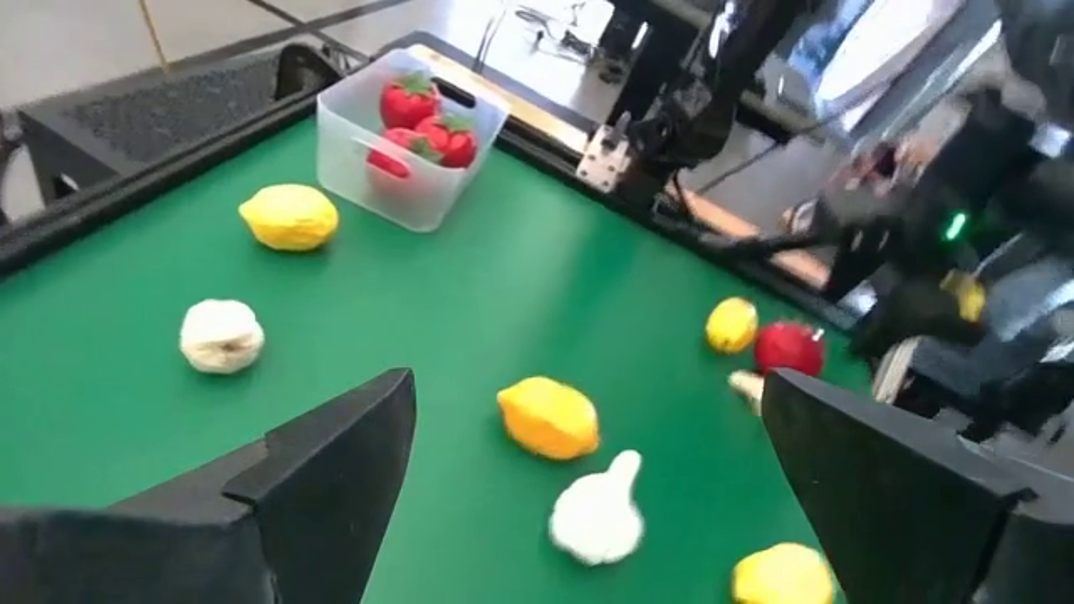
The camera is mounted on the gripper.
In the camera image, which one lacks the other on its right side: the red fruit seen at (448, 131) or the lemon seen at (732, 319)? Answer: the lemon
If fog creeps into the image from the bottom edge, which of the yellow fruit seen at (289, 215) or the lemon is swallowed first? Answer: the lemon
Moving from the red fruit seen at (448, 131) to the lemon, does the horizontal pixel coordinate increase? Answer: yes
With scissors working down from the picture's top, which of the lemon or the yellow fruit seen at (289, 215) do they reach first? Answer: the yellow fruit
